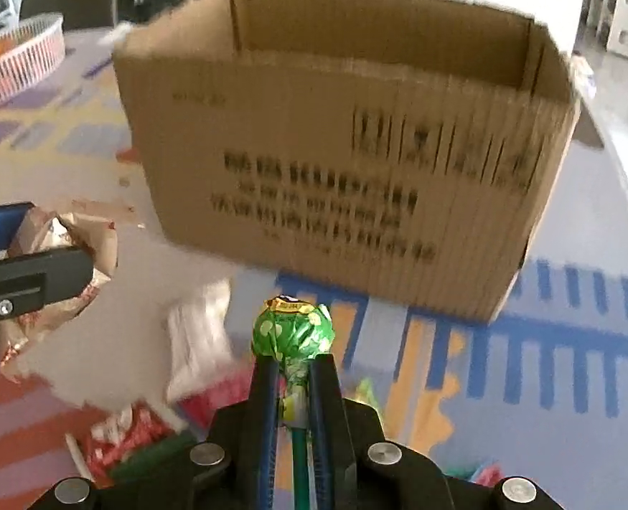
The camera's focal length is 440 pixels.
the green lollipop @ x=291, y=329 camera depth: 4.7 inches
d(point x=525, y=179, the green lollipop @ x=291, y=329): 4.8 inches
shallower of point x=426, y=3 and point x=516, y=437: point x=516, y=437
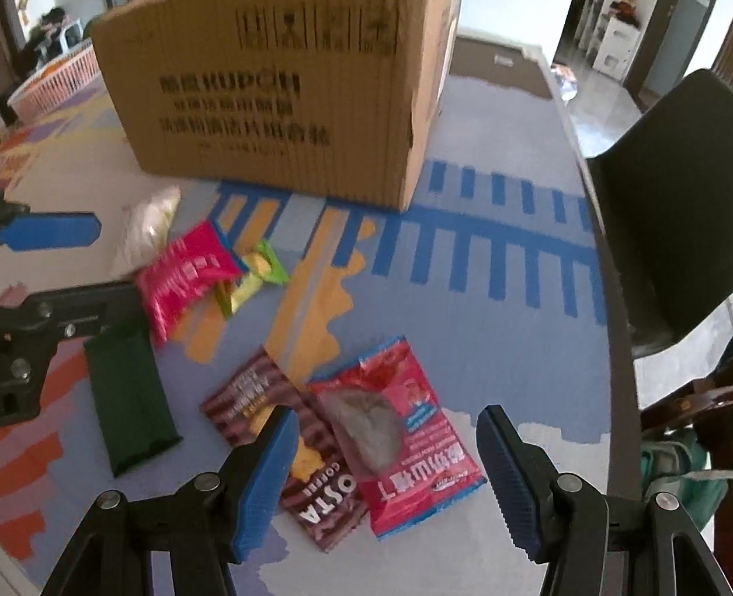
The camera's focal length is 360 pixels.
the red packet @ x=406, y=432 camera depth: 5.6 inches
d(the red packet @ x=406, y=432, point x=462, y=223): 5.6 inches
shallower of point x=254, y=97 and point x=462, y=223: point x=254, y=97
